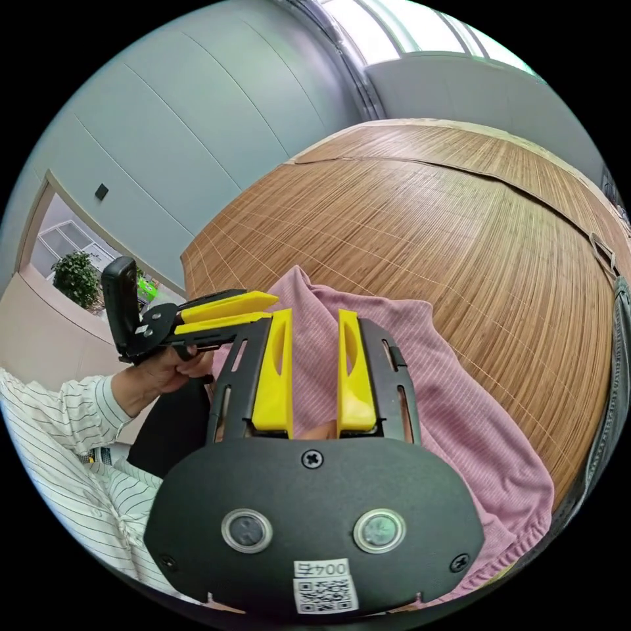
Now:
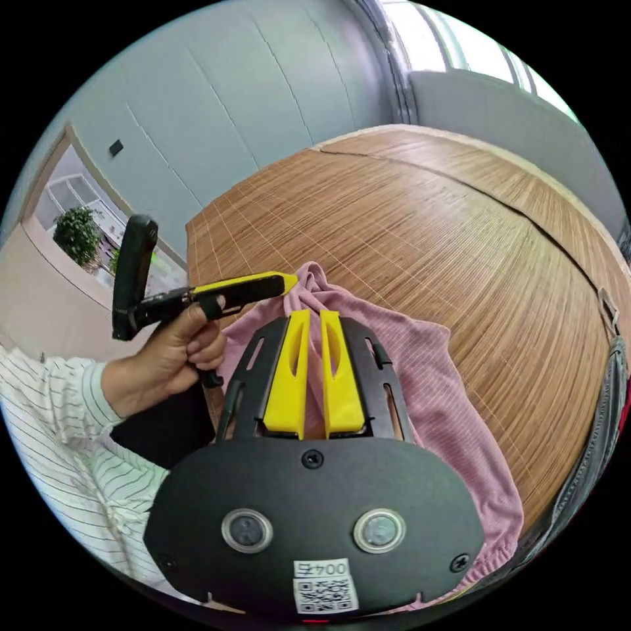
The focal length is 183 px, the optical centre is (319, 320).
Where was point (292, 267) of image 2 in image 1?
[278, 276]
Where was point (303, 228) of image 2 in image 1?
[285, 239]
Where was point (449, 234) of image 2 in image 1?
[423, 215]
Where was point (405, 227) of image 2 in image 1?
[379, 218]
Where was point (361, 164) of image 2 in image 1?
[333, 168]
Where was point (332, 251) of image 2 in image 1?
[314, 254]
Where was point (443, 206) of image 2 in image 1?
[414, 190]
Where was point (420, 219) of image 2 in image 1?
[393, 208]
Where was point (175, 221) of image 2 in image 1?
[171, 254]
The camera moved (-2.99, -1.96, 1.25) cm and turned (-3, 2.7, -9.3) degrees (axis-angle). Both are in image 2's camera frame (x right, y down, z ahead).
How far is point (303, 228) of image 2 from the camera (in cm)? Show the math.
In image 1: (285, 239)
Lens distortion: too large to triangulate
Estimated depth ≈ 40.1 cm
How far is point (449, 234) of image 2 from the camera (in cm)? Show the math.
In image 1: (423, 215)
Lens distortion: too large to triangulate
Estimated depth ≈ 27.8 cm
